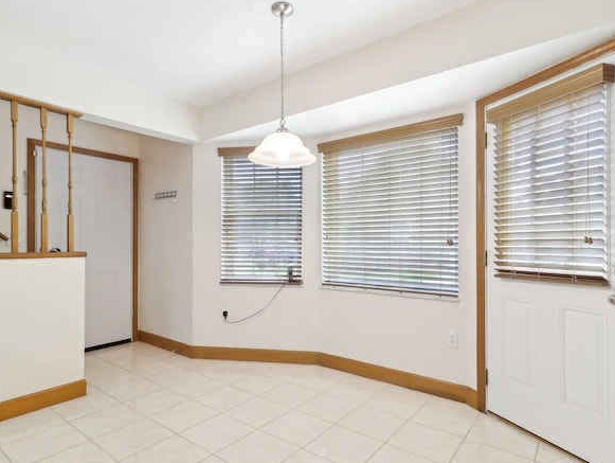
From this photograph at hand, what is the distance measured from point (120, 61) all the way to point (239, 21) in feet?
3.72

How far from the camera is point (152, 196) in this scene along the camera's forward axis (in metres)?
4.25

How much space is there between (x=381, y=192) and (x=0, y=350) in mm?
3079

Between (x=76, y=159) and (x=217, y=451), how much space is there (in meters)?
3.38

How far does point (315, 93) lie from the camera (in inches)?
112

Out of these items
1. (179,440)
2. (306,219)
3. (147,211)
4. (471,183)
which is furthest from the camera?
(147,211)

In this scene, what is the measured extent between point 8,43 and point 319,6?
7.09 ft

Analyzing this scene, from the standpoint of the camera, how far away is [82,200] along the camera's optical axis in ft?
12.8

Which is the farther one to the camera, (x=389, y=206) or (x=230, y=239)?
(x=230, y=239)

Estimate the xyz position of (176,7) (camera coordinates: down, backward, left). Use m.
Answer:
(-1.31, -2.14, 0.77)

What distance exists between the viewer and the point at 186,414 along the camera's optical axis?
249 cm

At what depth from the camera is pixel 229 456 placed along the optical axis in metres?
2.01

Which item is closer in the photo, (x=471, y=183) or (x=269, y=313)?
(x=471, y=183)

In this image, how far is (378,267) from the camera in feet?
10.5

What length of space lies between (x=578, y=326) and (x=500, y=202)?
0.89 metres

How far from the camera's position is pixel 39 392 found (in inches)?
100

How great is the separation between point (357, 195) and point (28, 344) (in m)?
2.83

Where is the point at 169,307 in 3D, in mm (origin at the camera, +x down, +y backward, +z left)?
(867, -4037, 1564)

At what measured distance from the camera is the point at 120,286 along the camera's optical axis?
166 inches

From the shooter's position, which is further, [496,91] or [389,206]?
[389,206]

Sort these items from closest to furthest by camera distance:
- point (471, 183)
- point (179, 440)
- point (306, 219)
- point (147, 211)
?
point (179, 440) < point (471, 183) < point (306, 219) < point (147, 211)

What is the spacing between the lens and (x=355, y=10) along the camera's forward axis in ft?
7.16

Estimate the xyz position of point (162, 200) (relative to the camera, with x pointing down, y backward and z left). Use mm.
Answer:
(-352, -4137, 1676)
